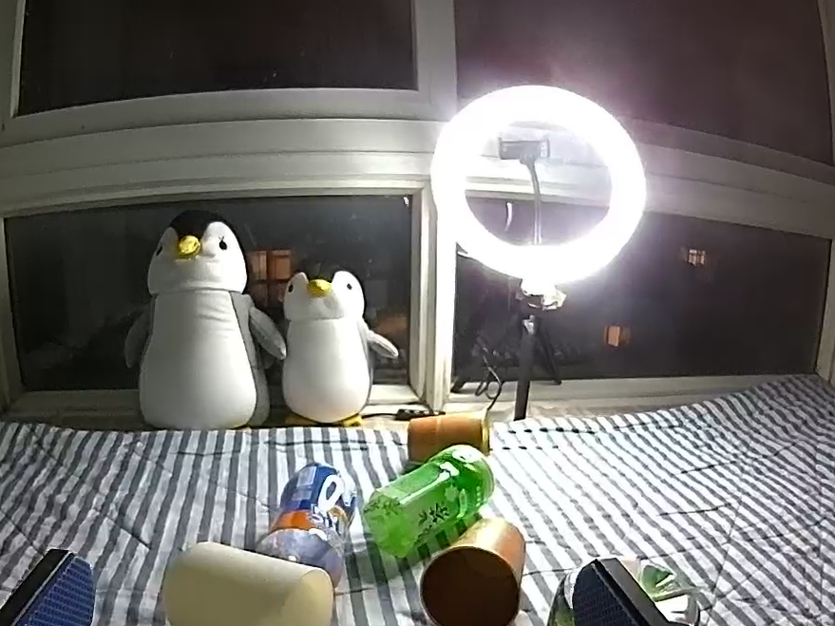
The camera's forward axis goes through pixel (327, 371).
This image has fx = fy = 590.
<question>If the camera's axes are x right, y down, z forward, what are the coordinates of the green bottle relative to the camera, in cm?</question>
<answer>(10.3, 9.4, 50.6)</answer>
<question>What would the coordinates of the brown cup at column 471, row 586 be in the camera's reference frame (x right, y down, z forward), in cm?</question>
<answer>(10.0, 15.0, 40.1)</answer>
